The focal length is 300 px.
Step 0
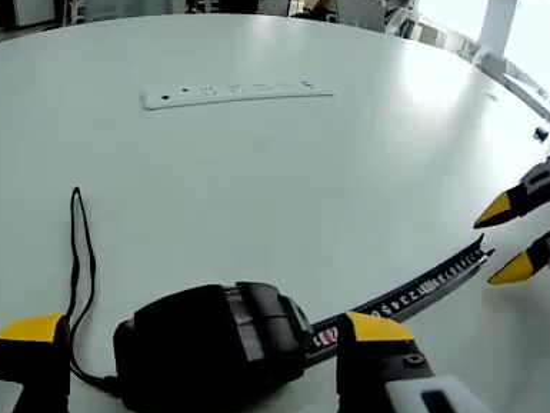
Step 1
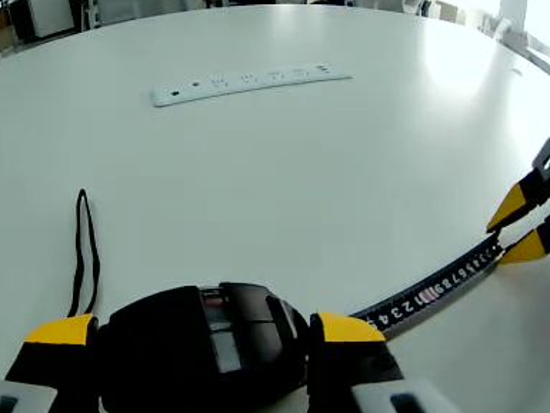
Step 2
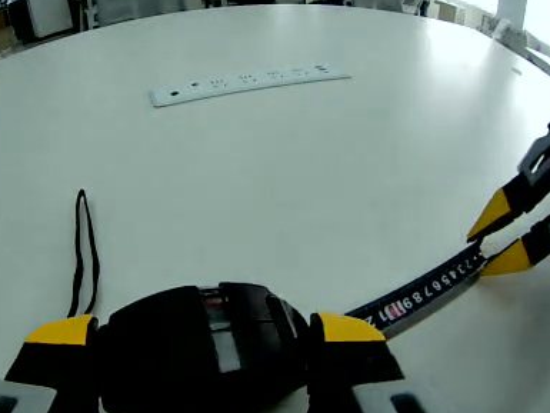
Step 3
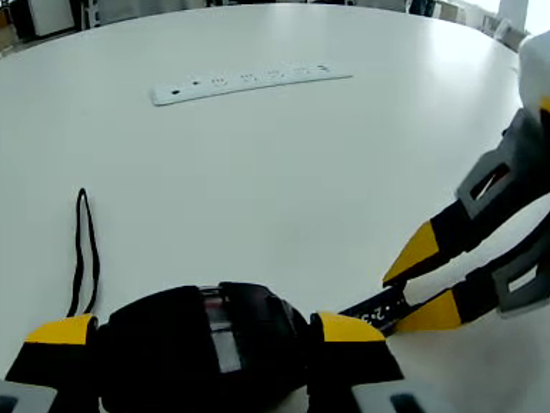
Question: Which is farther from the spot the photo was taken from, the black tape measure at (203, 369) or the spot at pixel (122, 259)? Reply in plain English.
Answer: Ranking the black tape measure at (203, 369) and the spot at pixel (122, 259) by depth, the farther comes out as the spot at pixel (122, 259).

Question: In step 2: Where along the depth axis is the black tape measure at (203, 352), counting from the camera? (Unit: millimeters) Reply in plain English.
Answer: The black tape measure at (203, 352) lies at roughly 79 mm from the camera.

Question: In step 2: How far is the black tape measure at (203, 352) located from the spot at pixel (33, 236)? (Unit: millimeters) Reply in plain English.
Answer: The real-world distance between the black tape measure at (203, 352) and the spot at pixel (33, 236) is approximately 204 mm.

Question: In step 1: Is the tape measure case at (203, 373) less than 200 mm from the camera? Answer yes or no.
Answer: yes

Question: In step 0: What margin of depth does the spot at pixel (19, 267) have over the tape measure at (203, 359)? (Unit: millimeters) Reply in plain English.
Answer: The front-to-back separation from the tape measure at (203, 359) back to the spot at pixel (19, 267) is 69 mm.

